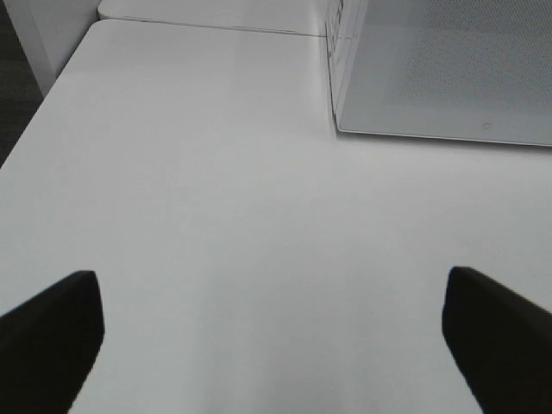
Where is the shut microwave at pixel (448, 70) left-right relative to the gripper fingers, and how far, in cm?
18.8 centimetres to the right
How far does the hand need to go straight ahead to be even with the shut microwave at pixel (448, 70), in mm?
360 millimetres
